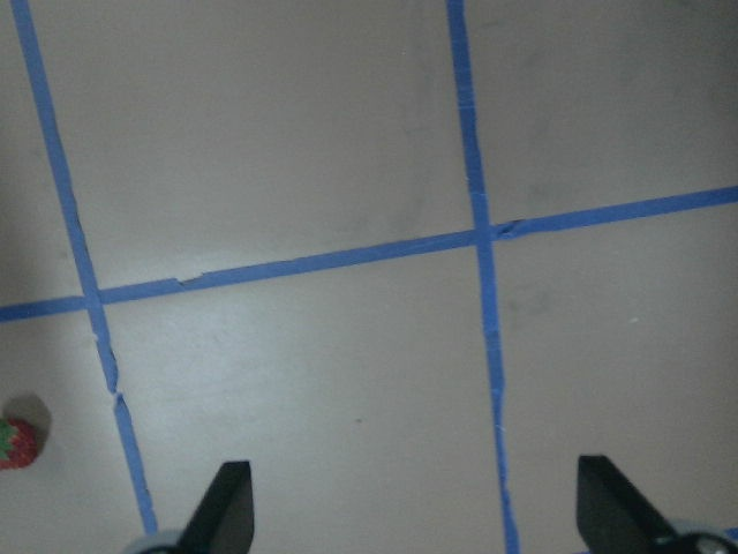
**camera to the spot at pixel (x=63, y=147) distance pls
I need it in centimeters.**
About 31.4 cm.

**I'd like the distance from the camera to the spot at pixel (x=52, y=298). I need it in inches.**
About 13.0 in.

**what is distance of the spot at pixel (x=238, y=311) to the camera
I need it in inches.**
About 13.2 in.

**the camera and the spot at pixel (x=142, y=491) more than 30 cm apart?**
Yes.

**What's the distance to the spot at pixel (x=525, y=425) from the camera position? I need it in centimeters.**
About 35.6 cm.

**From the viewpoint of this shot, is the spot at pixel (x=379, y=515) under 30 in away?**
Yes.

